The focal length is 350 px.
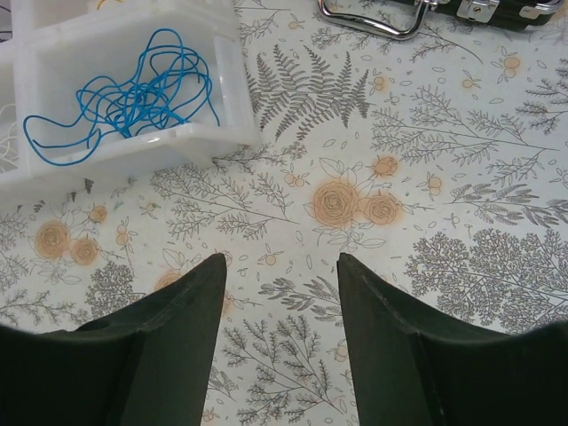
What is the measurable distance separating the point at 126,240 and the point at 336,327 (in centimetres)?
21.7

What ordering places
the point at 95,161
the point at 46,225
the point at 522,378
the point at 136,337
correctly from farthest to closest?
the point at 46,225 → the point at 95,161 → the point at 136,337 → the point at 522,378

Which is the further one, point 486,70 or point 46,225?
point 46,225

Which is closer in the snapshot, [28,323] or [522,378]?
[522,378]

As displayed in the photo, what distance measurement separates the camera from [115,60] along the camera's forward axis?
0.32 metres

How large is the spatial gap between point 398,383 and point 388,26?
337 mm

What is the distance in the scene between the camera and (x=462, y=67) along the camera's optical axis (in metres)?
0.32

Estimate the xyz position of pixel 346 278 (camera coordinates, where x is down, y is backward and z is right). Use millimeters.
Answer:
(23, -131, 23)

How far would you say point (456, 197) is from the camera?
29.9 centimetres

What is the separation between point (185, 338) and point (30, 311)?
1.145 feet

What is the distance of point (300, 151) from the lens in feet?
1.07

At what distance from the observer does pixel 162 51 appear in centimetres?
31.3

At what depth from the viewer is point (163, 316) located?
0.263 ft

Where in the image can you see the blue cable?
(124,98)

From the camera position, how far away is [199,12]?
298mm

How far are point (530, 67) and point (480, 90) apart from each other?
0.05m

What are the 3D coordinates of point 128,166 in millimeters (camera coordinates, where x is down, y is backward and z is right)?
(-44, -303, -136)

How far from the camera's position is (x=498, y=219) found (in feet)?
0.95
